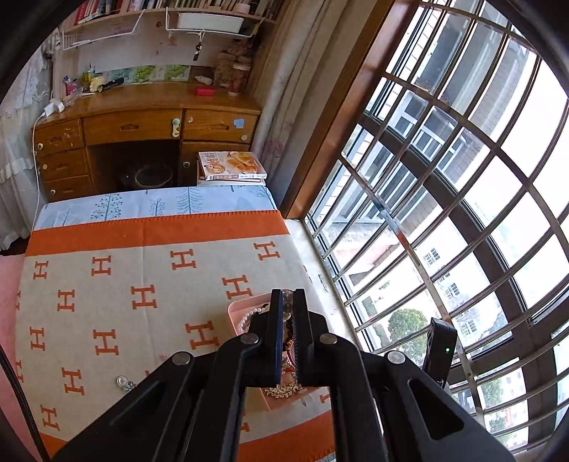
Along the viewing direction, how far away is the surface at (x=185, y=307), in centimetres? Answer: 33.2 cm
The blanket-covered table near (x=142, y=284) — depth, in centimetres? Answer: 32.5 cm
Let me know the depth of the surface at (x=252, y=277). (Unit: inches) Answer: 16.2 in
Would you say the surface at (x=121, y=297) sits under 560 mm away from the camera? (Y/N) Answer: Y
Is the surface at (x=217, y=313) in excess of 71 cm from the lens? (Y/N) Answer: N
